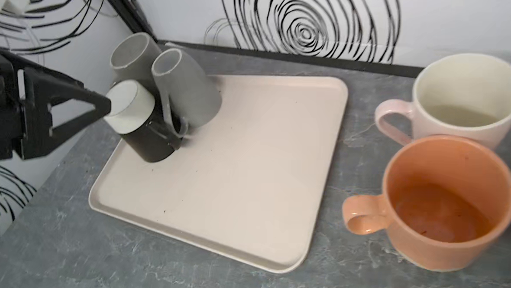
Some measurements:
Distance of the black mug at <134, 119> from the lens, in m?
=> Estimated at 0.420 meters.
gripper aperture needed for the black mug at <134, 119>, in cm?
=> My estimate is 7.0 centimeters.
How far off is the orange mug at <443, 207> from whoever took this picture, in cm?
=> Looks like 29.4 centimeters.
